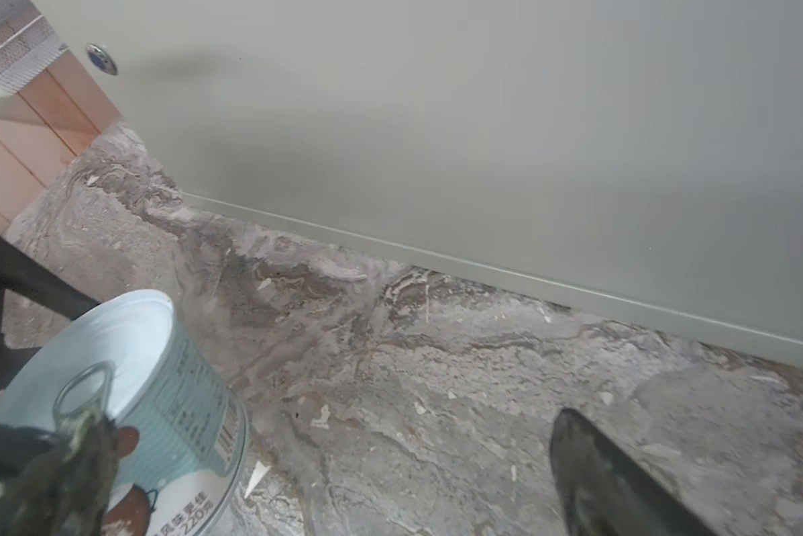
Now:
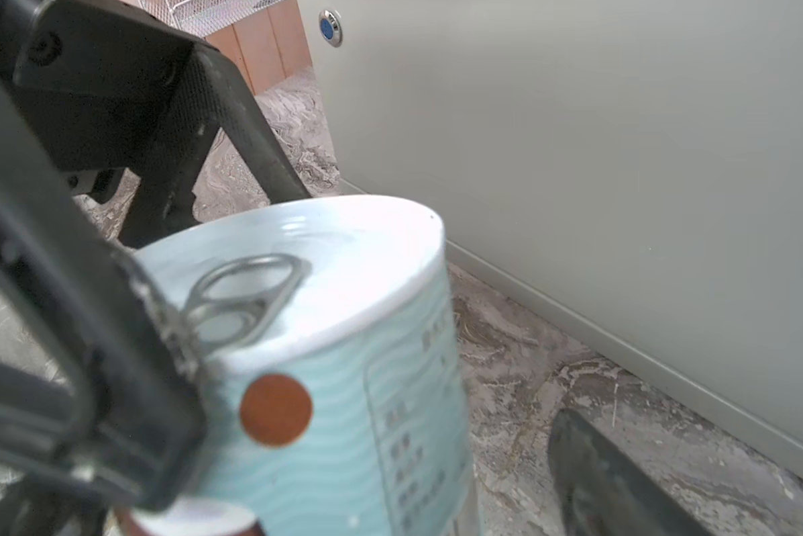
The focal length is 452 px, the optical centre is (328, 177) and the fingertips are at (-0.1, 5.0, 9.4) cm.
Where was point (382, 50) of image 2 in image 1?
[161, 65]
